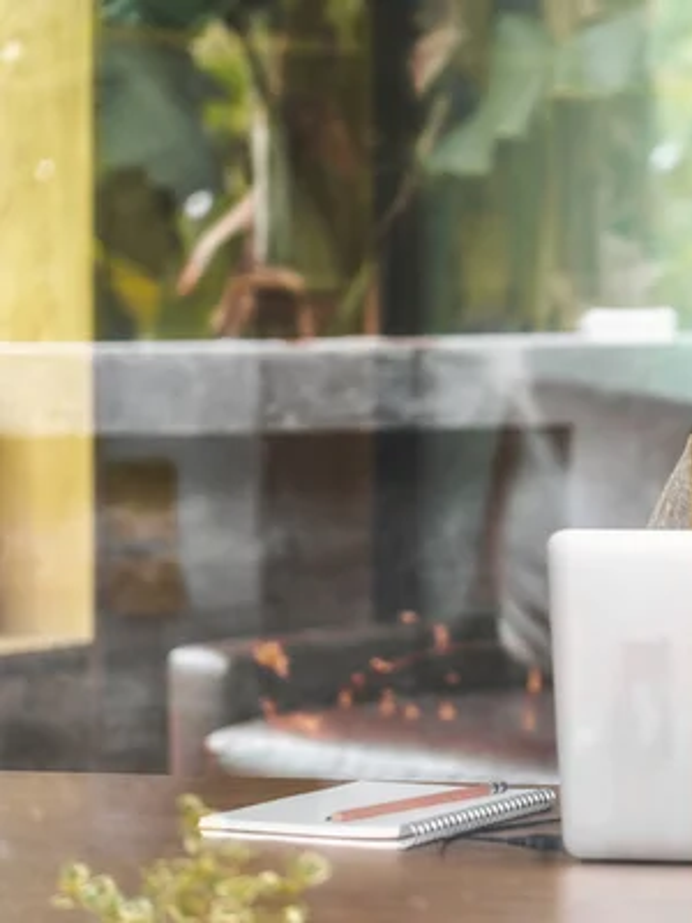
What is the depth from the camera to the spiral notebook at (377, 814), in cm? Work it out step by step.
Opposite edges: (202, 816), (537, 814)
Physical span parallel to the image plane ≈ 22.0 cm
Apparent span = √((537 - 202)² + (816 - 814)²) = 335 px
Focal length ≈ 3910 px
Depth = focal length × physical span / apparent span = 3910 × 22.0 / 335 = 256.8 cm
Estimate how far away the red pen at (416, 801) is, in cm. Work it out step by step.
Opposite edges: (327, 820), (503, 784)
Physical span parallel to the image plane ≈ 12.0 cm
Apparent span = √((503 - 327)² + (820 - 784)²) = 180 px
Depth = focal length × physical span / apparent span = 3910 × 12.0 / 180 = 260.7 cm
